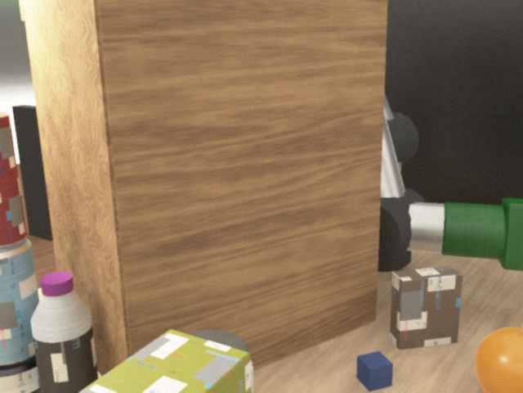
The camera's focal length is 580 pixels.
<question>How wide must the gripper open to fit around the box located at (425, 307)?
A. 78 millimetres B. 38 millimetres</question>
<answer>A. 78 millimetres</answer>
